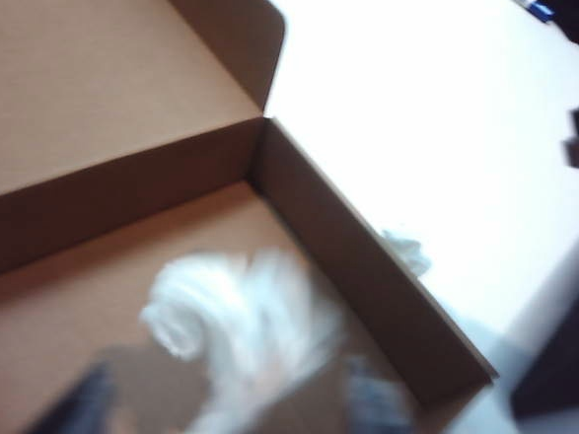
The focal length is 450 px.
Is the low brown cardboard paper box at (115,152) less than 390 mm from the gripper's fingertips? Yes
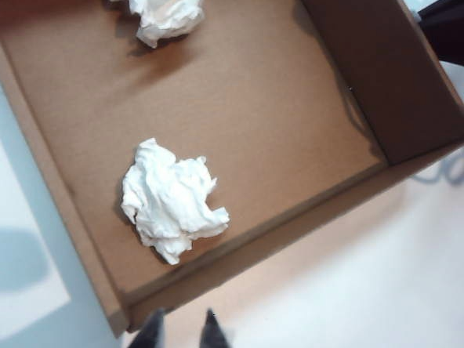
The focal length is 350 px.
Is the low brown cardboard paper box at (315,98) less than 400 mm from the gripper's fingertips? Yes
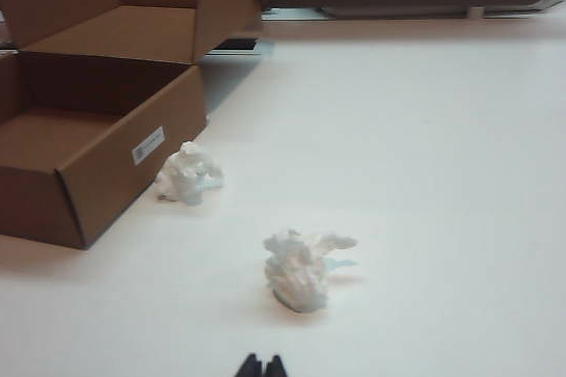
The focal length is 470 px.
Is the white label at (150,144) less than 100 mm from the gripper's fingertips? No
